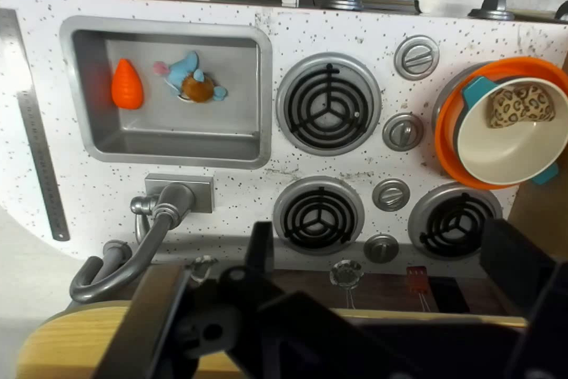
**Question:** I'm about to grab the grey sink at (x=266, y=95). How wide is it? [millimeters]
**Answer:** The grey sink at (x=266, y=95): about 257 mm.

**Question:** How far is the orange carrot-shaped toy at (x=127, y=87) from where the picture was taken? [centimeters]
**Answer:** 54.0 cm, roughly.

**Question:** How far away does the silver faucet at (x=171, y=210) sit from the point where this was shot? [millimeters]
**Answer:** Roughly 489 mm.

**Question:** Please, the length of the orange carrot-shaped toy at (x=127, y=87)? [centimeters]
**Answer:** Best guess, 6.8 cm.

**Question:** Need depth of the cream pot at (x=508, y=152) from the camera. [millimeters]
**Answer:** Around 489 mm.

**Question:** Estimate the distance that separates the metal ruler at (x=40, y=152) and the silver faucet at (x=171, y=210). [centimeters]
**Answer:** That's roughly 21.7 cm.

